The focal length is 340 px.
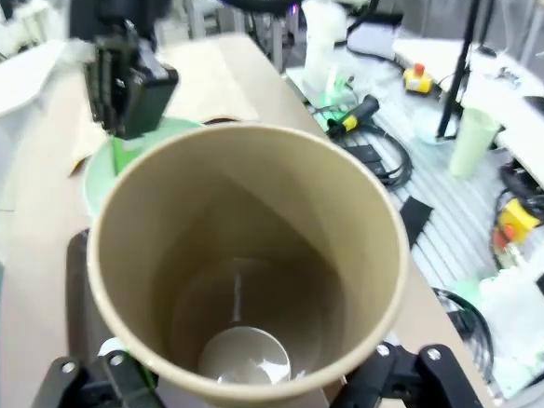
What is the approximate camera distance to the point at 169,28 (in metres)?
3.585

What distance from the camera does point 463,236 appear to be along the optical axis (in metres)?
0.613

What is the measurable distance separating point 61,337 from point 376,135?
0.800 meters

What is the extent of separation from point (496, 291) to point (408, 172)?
34.6 centimetres

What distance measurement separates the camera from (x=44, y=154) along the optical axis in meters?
0.593

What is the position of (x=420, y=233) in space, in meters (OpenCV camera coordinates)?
(0.288, 0.056, 0.610)

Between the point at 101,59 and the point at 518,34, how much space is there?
125.04 inches

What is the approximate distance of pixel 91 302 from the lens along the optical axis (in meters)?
0.384

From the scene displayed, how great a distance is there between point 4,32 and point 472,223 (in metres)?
4.305

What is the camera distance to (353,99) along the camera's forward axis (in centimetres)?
92.4

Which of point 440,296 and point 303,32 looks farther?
point 303,32

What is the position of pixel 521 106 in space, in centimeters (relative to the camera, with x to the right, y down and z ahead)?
(80.0, -31.6, 84.6)

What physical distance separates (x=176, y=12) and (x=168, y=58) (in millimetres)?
3845

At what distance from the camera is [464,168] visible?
27.49 inches

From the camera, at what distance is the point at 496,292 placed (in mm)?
453

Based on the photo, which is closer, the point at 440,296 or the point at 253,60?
the point at 440,296

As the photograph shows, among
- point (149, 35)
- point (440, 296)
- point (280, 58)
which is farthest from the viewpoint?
point (280, 58)

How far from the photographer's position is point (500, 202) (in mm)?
651

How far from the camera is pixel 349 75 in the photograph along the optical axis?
91.8cm

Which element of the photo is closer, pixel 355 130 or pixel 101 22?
pixel 101 22

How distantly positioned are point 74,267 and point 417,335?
0.446 metres

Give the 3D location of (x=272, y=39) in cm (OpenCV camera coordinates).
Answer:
(0.4, -120.7, 228.5)

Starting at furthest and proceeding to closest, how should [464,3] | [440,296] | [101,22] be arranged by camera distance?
[464,3]
[440,296]
[101,22]
